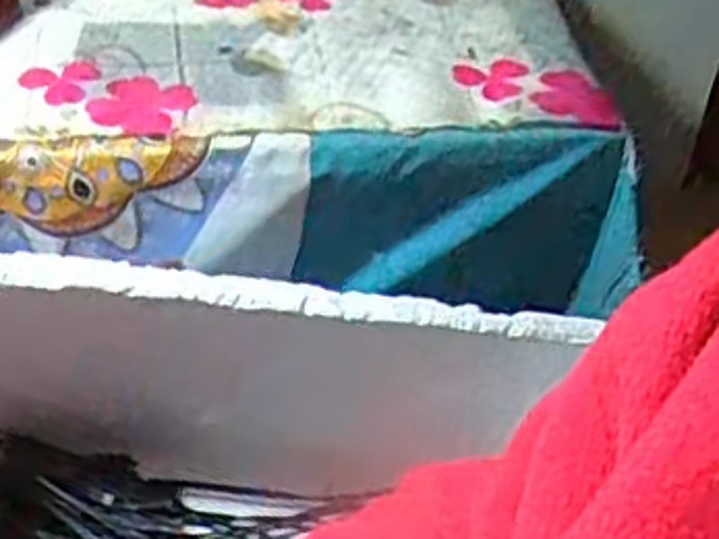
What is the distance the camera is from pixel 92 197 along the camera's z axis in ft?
2.25

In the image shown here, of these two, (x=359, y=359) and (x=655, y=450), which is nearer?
(x=655, y=450)

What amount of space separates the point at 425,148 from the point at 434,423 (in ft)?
0.61

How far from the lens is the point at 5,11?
767 mm

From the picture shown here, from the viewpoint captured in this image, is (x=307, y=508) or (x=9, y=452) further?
(x=307, y=508)

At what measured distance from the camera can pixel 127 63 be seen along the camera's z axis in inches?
29.38

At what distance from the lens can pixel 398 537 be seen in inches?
14.63

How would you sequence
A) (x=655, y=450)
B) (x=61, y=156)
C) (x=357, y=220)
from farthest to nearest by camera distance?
(x=357, y=220)
(x=61, y=156)
(x=655, y=450)

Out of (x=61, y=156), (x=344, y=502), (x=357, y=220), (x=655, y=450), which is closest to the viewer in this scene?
(x=655, y=450)

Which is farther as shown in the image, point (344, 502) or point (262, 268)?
point (344, 502)

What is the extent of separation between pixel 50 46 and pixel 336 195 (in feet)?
0.70

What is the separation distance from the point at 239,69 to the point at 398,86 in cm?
10.2

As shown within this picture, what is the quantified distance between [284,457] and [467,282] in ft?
0.57

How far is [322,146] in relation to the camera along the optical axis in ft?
2.29

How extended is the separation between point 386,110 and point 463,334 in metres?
0.15

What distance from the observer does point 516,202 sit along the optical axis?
76.3 centimetres

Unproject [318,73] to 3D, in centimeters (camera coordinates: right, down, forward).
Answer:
(-2.7, -12.5, 75.0)

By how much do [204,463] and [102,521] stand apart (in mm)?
126

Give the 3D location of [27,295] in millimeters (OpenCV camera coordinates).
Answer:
(-181, 14, 623)

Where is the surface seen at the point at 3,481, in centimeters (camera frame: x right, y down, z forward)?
(-21.8, 13.0, 69.2)

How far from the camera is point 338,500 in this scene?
82.4cm

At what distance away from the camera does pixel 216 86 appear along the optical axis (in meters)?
0.73

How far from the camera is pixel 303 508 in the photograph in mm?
820
